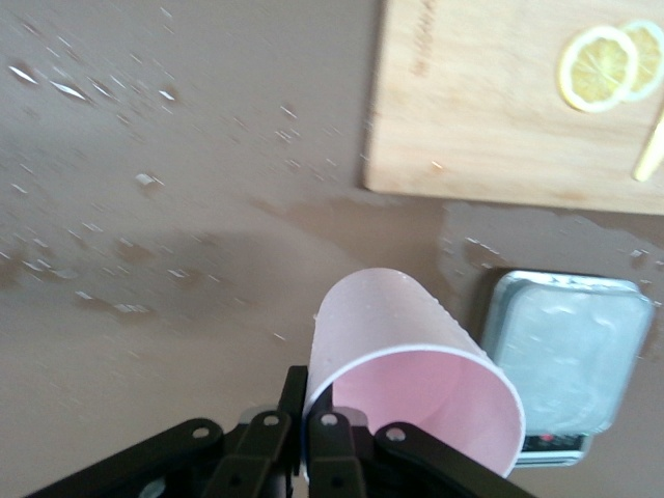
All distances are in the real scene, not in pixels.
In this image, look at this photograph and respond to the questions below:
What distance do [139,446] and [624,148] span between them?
0.395m

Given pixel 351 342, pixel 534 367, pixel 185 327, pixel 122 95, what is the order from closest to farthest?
pixel 351 342
pixel 122 95
pixel 185 327
pixel 534 367

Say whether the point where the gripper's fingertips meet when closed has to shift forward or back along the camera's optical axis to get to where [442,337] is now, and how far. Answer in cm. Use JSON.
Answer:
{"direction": "back", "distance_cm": 4.0}

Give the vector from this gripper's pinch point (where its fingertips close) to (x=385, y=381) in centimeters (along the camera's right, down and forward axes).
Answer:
(3.4, -0.1, 2.8)

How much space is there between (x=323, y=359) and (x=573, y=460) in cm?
40.2

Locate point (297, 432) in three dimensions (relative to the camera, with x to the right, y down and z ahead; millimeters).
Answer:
(-12, 57, 128)

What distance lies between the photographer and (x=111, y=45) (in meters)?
0.261

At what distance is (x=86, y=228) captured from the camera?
28.9 centimetres

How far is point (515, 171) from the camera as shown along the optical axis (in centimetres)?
32.1

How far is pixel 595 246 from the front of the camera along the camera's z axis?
373 mm

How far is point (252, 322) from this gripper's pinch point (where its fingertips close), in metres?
0.178

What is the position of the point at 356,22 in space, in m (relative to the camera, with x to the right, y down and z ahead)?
(0.015, -0.164, 0.283)

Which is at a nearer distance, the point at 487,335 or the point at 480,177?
the point at 480,177

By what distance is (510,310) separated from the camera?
13.05 inches

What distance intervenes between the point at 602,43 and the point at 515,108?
0.268 feet

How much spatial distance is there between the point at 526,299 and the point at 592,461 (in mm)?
270

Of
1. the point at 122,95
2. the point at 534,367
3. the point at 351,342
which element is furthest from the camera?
the point at 534,367

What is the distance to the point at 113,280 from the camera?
0.994 feet

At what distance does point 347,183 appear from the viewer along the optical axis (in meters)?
0.314

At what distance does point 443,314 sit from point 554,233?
0.266 meters

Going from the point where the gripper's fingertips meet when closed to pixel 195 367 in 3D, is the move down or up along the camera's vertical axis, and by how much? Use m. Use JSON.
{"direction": "down", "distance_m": 0.033}

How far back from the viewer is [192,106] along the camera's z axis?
280 mm

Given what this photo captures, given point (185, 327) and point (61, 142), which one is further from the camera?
point (185, 327)

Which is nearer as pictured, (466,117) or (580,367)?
(466,117)

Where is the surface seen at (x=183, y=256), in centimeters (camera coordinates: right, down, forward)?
(-11.7, 0.3, 30.7)

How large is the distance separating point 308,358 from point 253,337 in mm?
52

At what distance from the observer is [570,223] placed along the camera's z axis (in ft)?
1.184
